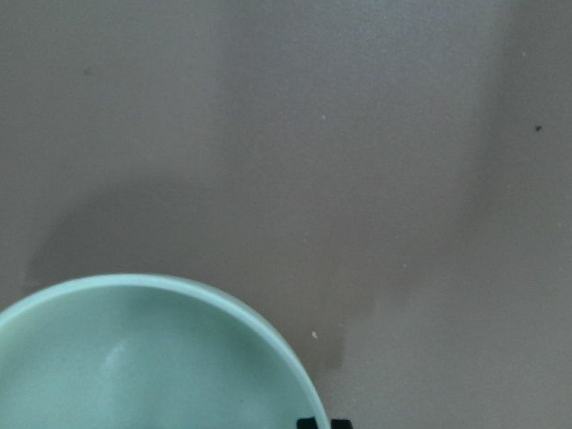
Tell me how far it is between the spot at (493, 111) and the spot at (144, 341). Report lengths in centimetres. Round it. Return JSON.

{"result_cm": 17}

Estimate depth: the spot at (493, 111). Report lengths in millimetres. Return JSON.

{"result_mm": 168}

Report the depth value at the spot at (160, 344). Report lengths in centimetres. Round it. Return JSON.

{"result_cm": 18}

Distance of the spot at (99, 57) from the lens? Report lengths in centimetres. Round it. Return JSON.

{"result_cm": 17}

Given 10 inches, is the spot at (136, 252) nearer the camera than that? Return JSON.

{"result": true}

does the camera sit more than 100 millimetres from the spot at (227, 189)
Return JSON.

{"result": true}

